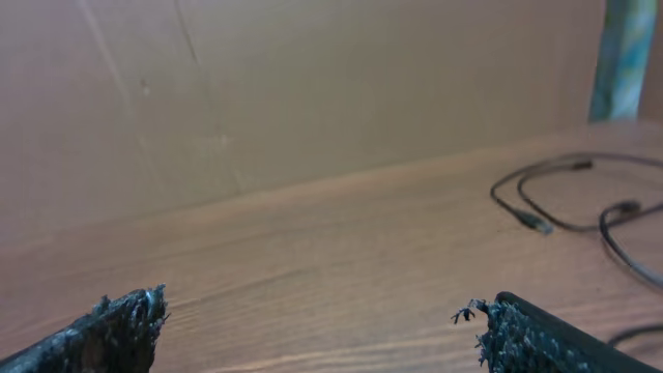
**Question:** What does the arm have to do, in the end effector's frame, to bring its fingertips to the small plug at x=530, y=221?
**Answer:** right 9.4 inches, down 5.2 inches, forward 10.7 inches

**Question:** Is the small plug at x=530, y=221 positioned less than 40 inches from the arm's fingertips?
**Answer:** yes

